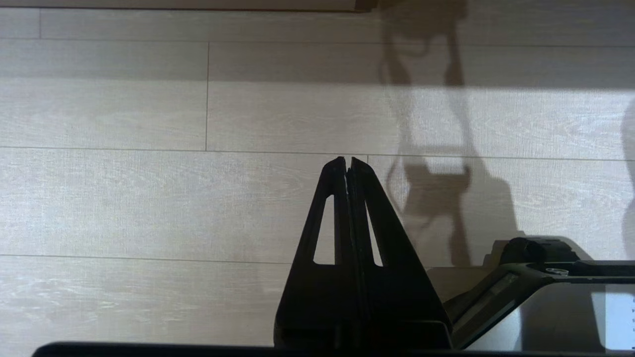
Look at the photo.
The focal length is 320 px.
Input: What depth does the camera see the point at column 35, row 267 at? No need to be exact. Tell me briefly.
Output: Roughly 585 mm from the viewpoint.
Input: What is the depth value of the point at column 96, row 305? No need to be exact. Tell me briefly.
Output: Close to 584 mm.
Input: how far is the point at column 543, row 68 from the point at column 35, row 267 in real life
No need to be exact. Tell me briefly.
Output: 978 mm
